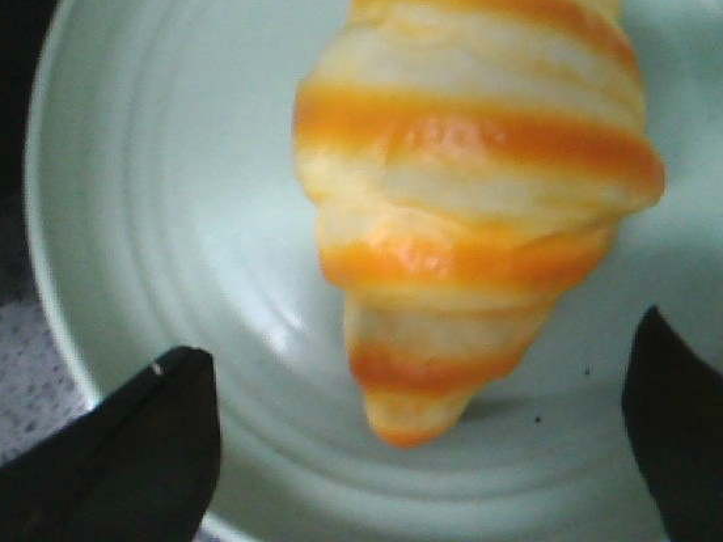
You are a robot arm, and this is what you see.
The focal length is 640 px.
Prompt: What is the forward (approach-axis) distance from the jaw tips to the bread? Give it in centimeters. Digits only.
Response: 1.9

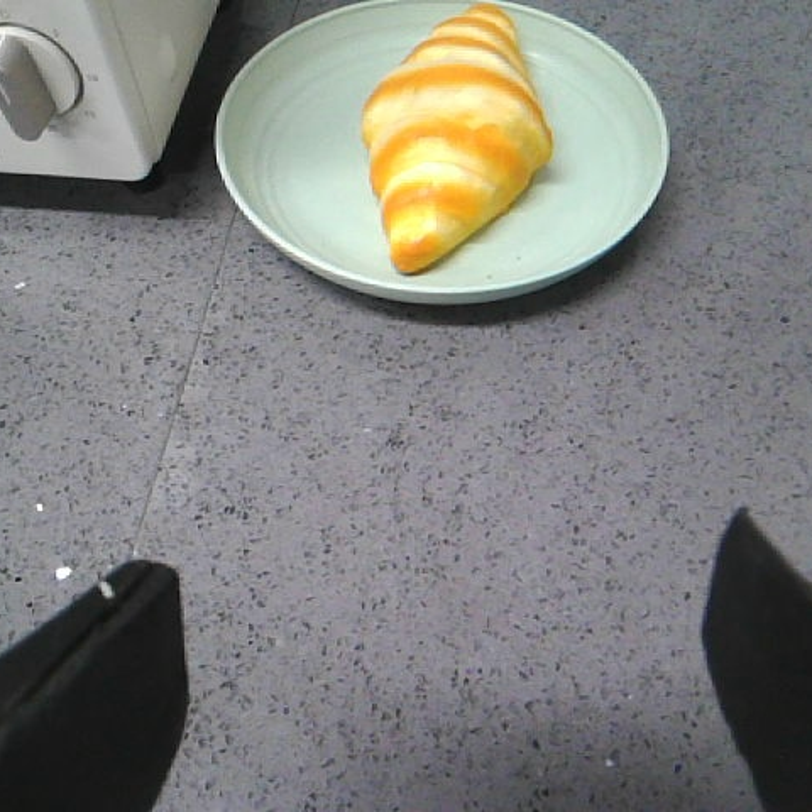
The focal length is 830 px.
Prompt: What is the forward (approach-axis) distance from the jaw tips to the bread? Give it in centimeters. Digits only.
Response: 25.6

